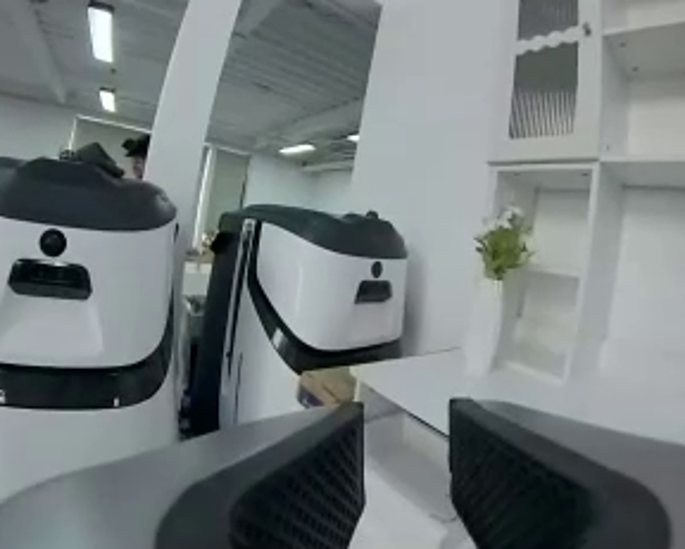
Input: Find the depth of the spot at pixel (631, 272). Answer in millimetres.
Output: Approximately 743 mm
Input: Depth comparison between the spot at pixel (253, 43) and the spot at pixel (346, 305): which is farther?
Output: The spot at pixel (253, 43)
Input: does the spot at pixel (167, 110) sit closer to the lens than the spot at pixel (629, 91) does
(yes/no)
Output: No
Input: What's the range from the camera to the spot at pixel (638, 51), in millimetres?
Output: Approximately 580 mm
Input: Estimate depth: the spot at pixel (200, 443). Answer in millimetres.
Output: Approximately 93 mm
Input: Please compute the straight-line distance between the spot at pixel (253, 43) and the spot at pixel (629, 91). Answer in millimetres.
Output: Approximately 3125 mm
Input: What's the distance between the spot at pixel (200, 443) and the spot at pixel (638, 51), in millimetres?
Output: Approximately 1053 mm
